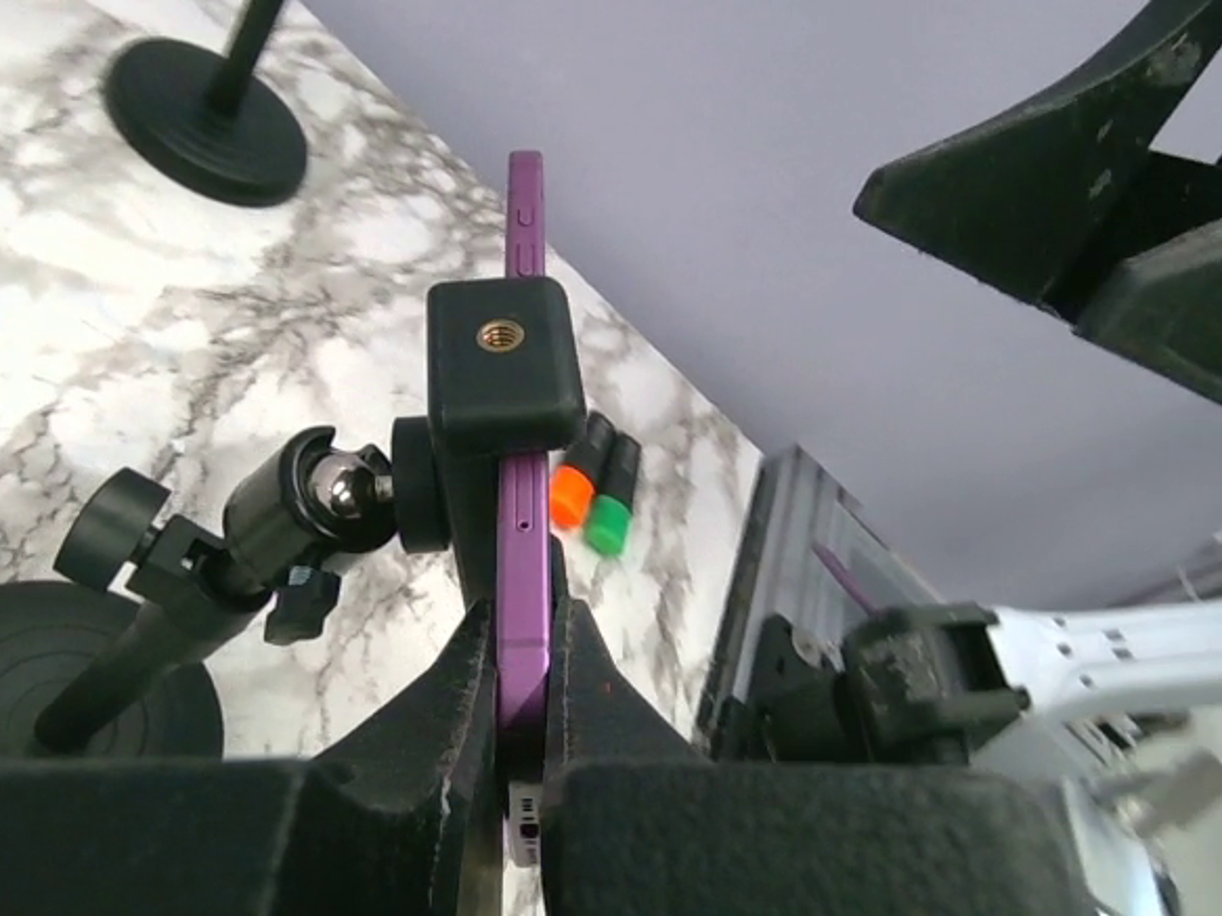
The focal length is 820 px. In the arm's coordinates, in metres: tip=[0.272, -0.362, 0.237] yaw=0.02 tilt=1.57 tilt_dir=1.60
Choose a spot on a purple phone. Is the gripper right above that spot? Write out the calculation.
Purple phone: pixel (520, 522)
Going straight down, the gripper lands at: (166, 889)
Error right in the image ~ -0.020 m (as if seen from straight overhead; perspective puts the point's pixel right of the landing spot)
Error up in the image ~ -0.004 m
Image right, in the arm's axes = (cos(yaw), sin(yaw)) = (cos(0.02), sin(0.02)) = (1.000, 0.020)
Image up, in the arm's axes = (-sin(yaw), cos(yaw)) = (-0.020, 1.000)
Move = error right * image right + error up * image up = -0.020 * (1.000, 0.020) + (-0.004) * (-0.020, 1.000) = (-0.020, -0.004) m
Target = tip + move = (0.272, -0.362) + (-0.020, -0.004) = (0.252, -0.366) m
Distance to move = sqrt((-0.020)**2 + (-0.004)**2) = 0.02040 m
Lined up (within 0.02 m)? 0.02040 >= 0.02, so no
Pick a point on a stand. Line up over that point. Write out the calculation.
Stand: pixel (195, 110)
Going straight down, the gripper lands at: (166, 889)
Error right in the image ~ -0.115 m (as if seen from straight overhead; perspective puts the point's pixel right of the landing spot)
Error up in the image ~ 0.382 m
Image right, in the arm's axes = (cos(yaw), sin(yaw)) = (cos(0.02), sin(0.02)) = (1.000, 0.020)
Image up, in the arm's axes = (-sin(yaw), cos(yaw)) = (-0.020, 1.000)
Move = error right * image right + error up * image up = -0.115 * (1.000, 0.020) + 0.382 * (-0.020, 1.000) = (-0.123, 0.380) m
Target = tip + move = (0.272, -0.362) + (-0.123, 0.380) = (0.149, 0.018) m
Distance to move = sqrt((-0.123)**2 + 0.380**2) = 0.399 m
Lined up before moving (within 0.02 m)? 0.399 >= 0.02, so no
